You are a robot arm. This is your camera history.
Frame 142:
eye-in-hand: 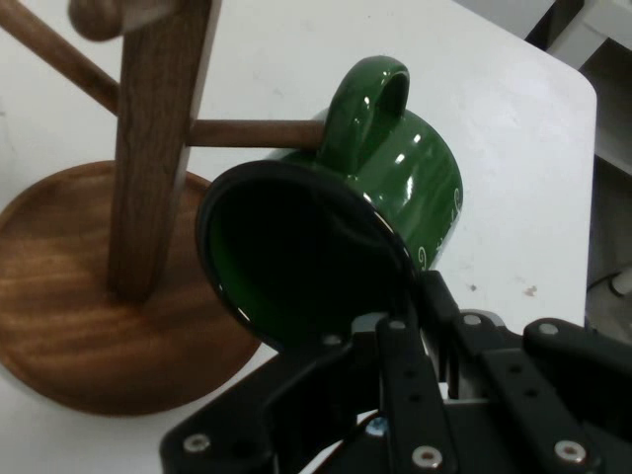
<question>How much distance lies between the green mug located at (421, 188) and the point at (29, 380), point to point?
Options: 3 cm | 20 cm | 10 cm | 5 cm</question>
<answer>20 cm</answer>
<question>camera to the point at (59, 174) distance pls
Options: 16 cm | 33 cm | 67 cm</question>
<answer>33 cm</answer>
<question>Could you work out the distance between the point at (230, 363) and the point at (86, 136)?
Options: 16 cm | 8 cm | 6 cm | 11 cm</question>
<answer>16 cm</answer>
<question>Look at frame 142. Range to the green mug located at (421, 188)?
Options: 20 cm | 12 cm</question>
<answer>20 cm</answer>
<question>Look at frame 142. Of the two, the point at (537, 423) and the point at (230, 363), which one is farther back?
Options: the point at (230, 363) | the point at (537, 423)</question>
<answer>the point at (230, 363)</answer>
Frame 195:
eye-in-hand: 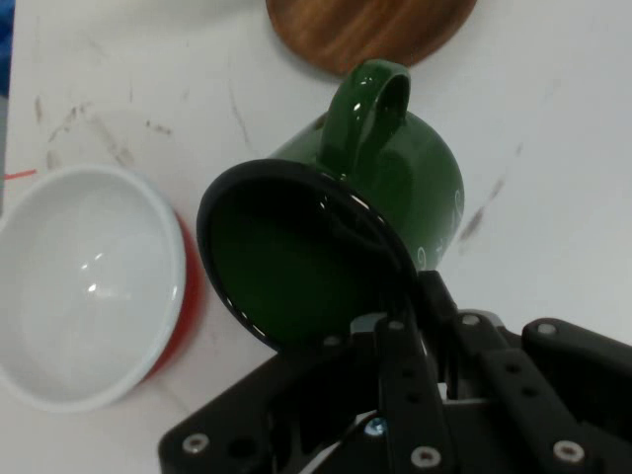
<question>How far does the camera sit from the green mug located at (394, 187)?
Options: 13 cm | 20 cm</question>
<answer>20 cm</answer>
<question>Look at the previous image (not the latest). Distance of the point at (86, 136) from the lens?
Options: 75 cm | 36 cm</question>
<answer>36 cm</answer>
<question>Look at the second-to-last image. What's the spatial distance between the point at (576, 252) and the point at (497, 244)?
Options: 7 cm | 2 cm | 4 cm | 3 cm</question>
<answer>7 cm</answer>
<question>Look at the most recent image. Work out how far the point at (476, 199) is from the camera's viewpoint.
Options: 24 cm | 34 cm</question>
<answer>34 cm</answer>
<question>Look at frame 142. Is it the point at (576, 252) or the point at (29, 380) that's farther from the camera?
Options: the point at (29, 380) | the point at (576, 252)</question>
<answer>the point at (576, 252)</answer>
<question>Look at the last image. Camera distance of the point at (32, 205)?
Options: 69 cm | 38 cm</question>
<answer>38 cm</answer>
